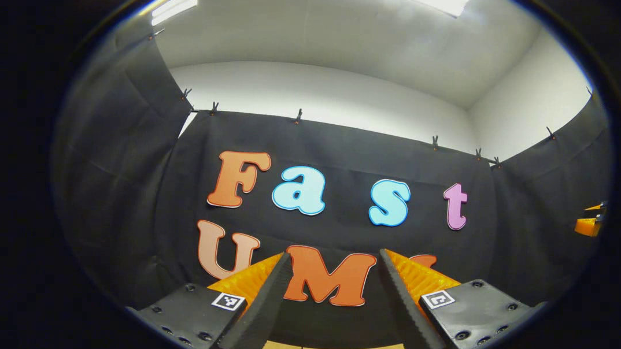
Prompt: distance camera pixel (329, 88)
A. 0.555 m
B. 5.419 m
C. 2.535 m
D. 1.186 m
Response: D

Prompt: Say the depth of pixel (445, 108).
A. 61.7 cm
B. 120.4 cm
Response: B

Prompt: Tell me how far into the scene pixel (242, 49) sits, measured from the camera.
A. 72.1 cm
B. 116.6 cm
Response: B

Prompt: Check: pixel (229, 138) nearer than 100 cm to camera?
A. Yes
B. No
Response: A

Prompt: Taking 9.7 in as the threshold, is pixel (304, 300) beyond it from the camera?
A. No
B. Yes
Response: B

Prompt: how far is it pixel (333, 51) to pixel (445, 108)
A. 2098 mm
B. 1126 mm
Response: B

